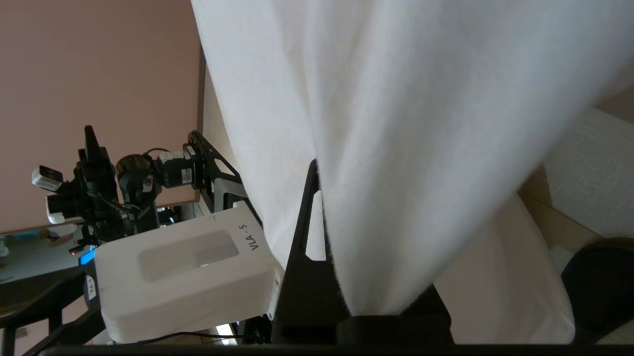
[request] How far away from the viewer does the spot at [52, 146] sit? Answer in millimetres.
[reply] It's 1720 mm away.
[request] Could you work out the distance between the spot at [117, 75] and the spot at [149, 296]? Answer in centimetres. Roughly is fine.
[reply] Best guess: 179 cm.
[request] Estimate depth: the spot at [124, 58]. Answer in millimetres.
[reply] It's roughly 1789 mm from the lens.
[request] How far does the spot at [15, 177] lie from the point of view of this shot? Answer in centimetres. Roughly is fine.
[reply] Its depth is about 170 cm.
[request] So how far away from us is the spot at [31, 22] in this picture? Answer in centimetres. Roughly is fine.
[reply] The spot at [31, 22] sits about 147 cm away.
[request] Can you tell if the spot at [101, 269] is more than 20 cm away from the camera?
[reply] yes
